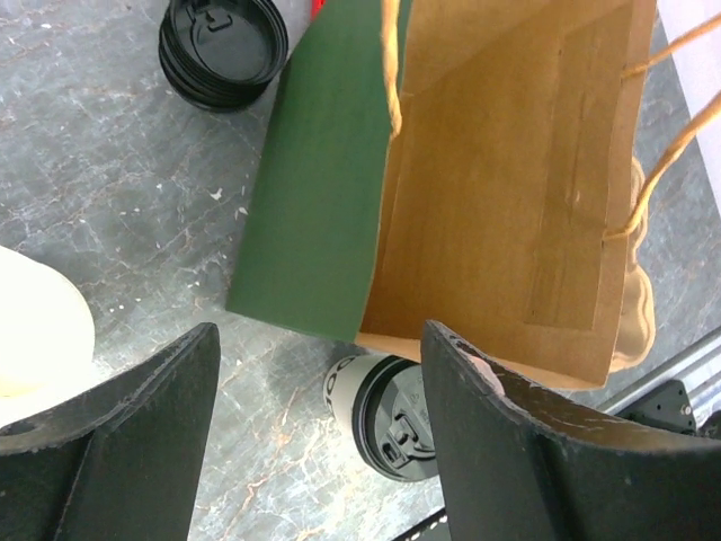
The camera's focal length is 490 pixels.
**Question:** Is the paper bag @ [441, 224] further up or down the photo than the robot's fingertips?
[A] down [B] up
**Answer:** B

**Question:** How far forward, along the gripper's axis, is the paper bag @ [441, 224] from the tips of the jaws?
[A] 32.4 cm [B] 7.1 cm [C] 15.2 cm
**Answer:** C

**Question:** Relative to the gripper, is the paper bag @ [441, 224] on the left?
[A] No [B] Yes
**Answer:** A

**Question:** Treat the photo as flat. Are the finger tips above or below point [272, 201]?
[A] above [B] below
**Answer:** B

